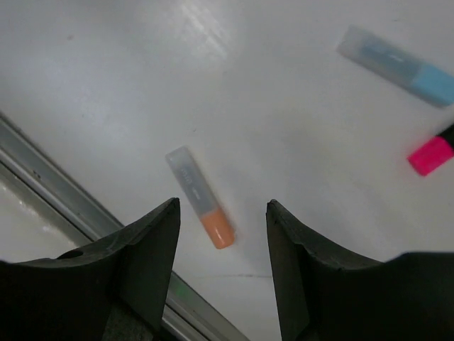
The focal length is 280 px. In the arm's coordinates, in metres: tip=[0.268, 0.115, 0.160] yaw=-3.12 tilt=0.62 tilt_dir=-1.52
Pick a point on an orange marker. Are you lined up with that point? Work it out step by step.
Orange marker: at (188, 174)
Where the gripper would land, going straight down: (232, 152)
Offset right in the picture ≈ -0.047 m
Offset up in the picture ≈ -0.023 m
Picture right, in the arm's axes = (cos(yaw), sin(yaw)) = (cos(-3.12), sin(-3.12)) = (-1.000, -0.022)
Picture up, in the arm's axes = (-sin(yaw), cos(yaw)) = (0.022, -1.000)
Move = offset right × picture right + offset up × picture up = -0.047 × (-1.000, -0.022) + (-0.023) × (0.022, -1.000) = (0.046, 0.024) m
New position = tip + move = (0.268, 0.115) + (0.046, 0.024) = (0.314, 0.139) m
Length of the move = √(0.046² + 0.024²) = 0.052 m
Lined up (within 0.02 m)? 0.052 ≥ 0.02, so no
